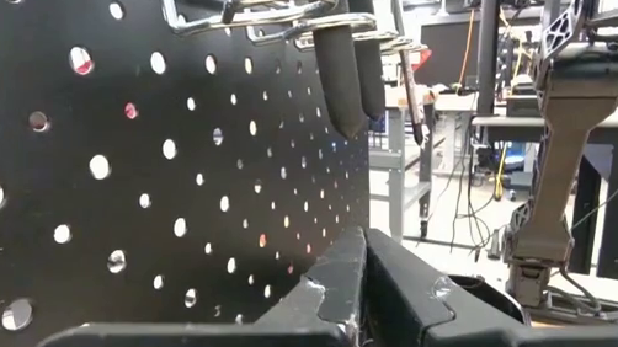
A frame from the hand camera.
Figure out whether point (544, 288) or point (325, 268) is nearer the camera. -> point (325, 268)
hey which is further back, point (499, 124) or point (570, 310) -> point (499, 124)
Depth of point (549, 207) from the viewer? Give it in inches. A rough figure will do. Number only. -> 19
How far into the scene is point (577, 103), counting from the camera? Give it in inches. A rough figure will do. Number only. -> 16
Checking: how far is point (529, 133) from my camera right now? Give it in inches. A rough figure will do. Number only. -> 40
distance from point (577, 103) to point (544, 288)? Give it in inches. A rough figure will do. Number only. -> 12
